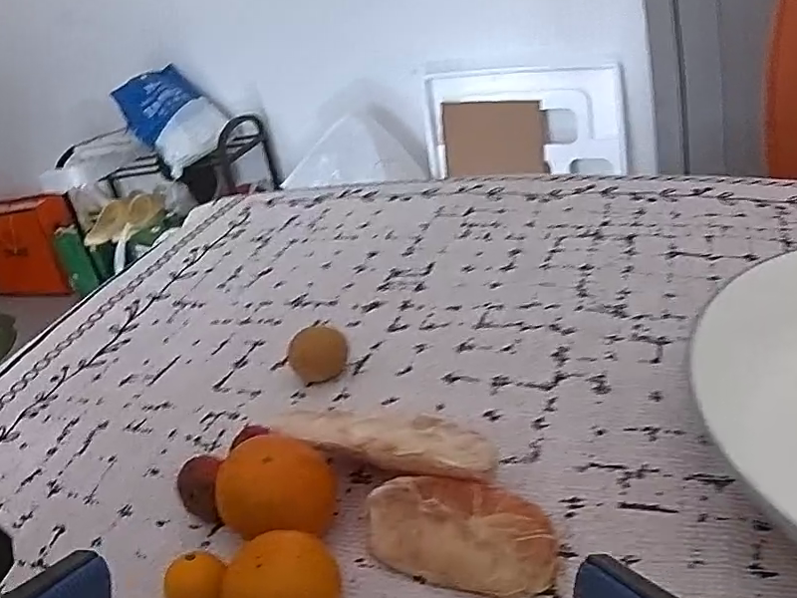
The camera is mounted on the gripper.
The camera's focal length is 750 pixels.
Would pushing the dull yellow-brown round fruit near 318,353 to the left, as seen from the camera, move it toward the little orange near 195,587?
=> Yes.
After rotating this photo by 360 degrees, is the little orange near 195,587 to the right or left of the dull yellow-brown round fruit near 318,353?
=> Left.
